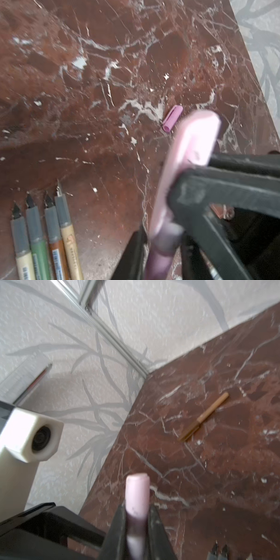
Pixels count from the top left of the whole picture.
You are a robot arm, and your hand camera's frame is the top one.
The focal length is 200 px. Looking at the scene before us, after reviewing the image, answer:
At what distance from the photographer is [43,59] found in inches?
10.01

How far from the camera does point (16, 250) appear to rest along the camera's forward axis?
20.2 centimetres

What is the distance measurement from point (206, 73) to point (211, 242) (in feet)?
1.391

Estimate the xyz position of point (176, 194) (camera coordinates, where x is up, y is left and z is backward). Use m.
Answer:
(-0.018, -0.014, -0.074)

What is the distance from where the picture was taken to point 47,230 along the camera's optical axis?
0.727 ft

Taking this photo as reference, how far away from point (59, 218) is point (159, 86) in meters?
0.239

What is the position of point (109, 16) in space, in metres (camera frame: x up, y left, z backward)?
(0.188, 0.048, -0.325)

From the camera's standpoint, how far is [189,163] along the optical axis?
0.076 m

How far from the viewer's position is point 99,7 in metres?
0.316

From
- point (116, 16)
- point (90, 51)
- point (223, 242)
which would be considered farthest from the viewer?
point (116, 16)

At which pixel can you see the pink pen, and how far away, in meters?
(189, 140), 0.074 meters

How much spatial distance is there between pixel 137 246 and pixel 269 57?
753 millimetres

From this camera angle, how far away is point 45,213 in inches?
8.68

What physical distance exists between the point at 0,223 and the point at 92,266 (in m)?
0.102

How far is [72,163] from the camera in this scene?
0.249 metres

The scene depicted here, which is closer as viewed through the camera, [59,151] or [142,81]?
[59,151]

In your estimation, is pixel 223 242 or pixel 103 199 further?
pixel 103 199

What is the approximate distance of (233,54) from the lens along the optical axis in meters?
0.539
